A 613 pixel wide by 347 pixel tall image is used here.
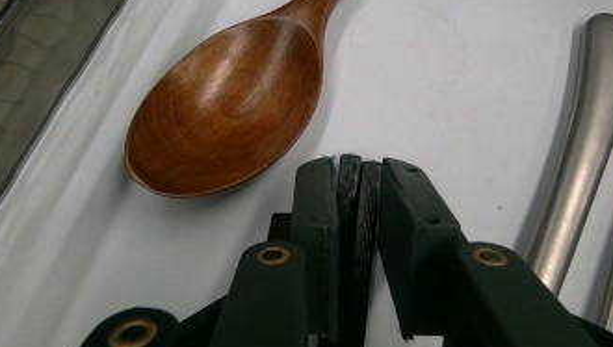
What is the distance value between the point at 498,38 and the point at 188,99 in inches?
4.22

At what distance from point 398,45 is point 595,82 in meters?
0.07

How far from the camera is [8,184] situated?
0.11 meters

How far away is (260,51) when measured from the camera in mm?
113

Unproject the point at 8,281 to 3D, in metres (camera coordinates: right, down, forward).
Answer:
(-0.077, 0.028, 0.107)

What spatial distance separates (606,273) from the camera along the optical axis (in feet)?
0.36

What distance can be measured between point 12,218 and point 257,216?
0.07 meters

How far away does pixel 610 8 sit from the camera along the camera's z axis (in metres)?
0.14

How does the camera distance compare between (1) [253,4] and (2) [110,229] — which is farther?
(1) [253,4]

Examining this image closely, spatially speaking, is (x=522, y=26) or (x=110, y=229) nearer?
(x=110, y=229)

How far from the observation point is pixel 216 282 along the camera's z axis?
0.11 m

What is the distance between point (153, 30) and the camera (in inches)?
5.36

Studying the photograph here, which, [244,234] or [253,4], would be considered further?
[253,4]

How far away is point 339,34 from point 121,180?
8.3cm

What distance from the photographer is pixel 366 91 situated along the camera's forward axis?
12.9 centimetres

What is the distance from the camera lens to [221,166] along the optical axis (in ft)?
0.34

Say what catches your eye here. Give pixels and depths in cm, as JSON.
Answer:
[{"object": "wooden spoon", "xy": [225, 106], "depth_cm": 10.7}]

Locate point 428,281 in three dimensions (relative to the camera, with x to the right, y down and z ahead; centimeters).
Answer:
(2.2, 1.9, 7.1)
